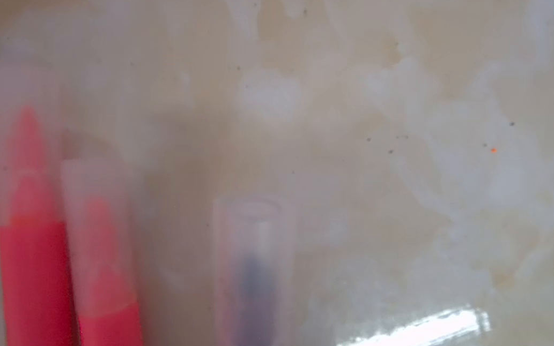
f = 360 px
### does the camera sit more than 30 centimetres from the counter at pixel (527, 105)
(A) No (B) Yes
A

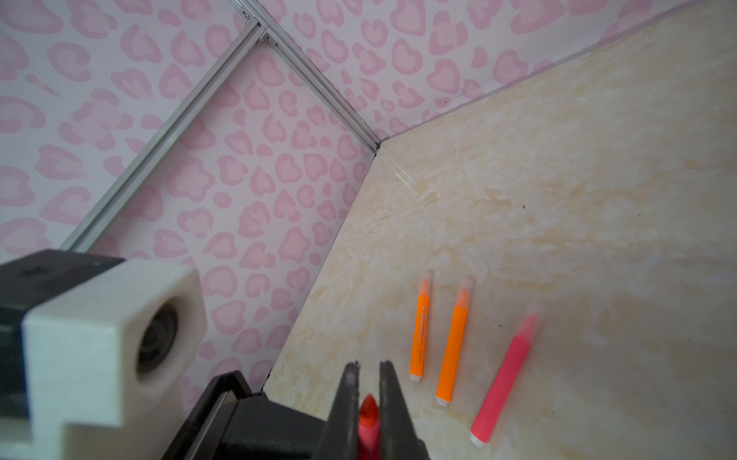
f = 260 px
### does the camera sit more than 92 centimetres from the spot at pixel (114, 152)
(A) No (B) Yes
A

